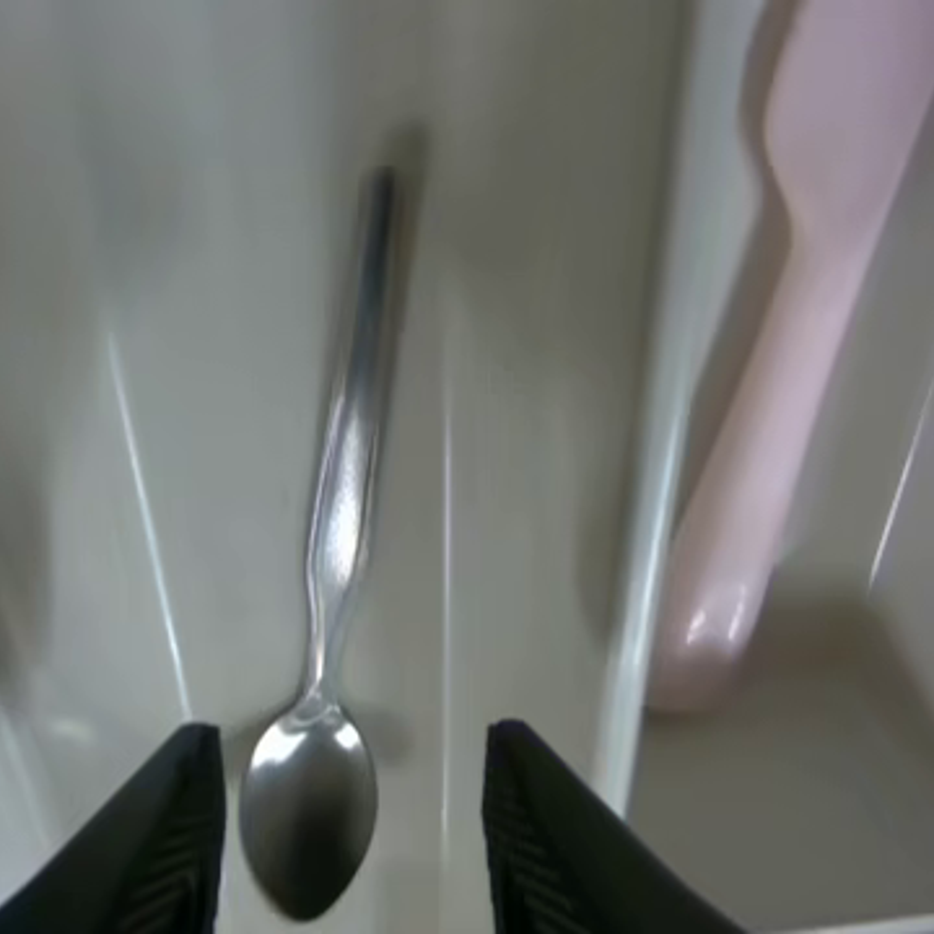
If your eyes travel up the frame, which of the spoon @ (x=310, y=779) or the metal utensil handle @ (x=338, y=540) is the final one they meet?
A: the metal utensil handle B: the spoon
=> A
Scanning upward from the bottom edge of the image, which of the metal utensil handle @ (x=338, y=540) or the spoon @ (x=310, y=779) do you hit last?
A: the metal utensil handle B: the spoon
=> A
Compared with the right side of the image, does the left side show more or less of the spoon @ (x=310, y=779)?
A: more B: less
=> A
